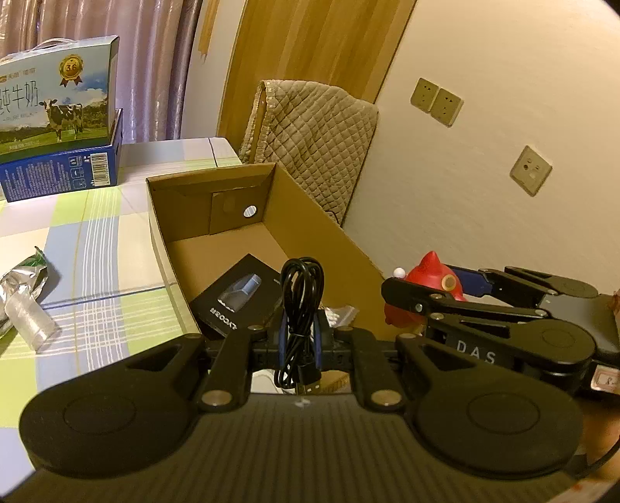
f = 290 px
| the open cardboard box located at 217,194 camera depth | 42.6 centimetres |
| the black product box located at 236,298 camera depth | 35.3 centimetres |
| the checked cloth located at 97,248 camera depth | 38.6 centimetres |
| point 104,296 camera depth | 33.7 centimetres |
| point 115,32 camera depth | 86.2 centimetres |
| point 462,231 camera depth | 69.3 centimetres |
| d(point 196,250, the checked cloth located at 97,248) | 17.3 centimetres |
